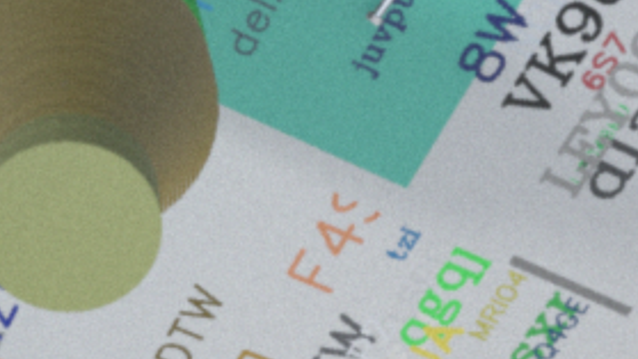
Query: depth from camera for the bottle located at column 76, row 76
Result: 20.3 cm
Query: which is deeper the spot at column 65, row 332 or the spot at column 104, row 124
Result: the spot at column 65, row 332
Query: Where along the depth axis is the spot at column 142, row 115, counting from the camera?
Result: 20.6 cm
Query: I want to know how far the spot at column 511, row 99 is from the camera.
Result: 38.6 cm
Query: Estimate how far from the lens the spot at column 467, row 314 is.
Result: 41.6 cm
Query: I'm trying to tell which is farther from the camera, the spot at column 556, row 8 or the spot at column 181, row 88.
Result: the spot at column 556, row 8
